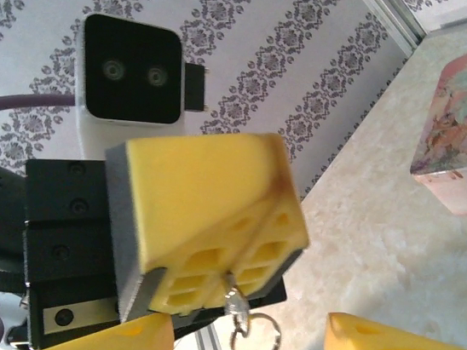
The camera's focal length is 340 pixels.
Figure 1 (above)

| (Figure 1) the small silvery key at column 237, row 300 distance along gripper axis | 1 centimetre |
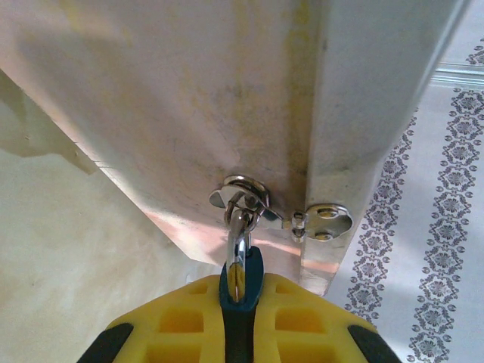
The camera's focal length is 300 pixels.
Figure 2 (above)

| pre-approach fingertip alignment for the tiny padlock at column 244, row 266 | right by 0 centimetres and up by 2 centimetres |
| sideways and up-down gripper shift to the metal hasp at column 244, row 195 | right by 0 centimetres and up by 4 centimetres |
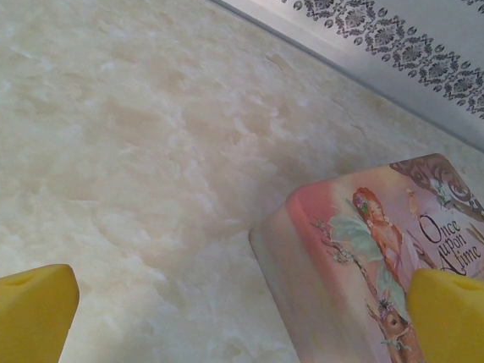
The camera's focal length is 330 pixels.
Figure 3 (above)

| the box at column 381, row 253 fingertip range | 20 centimetres |
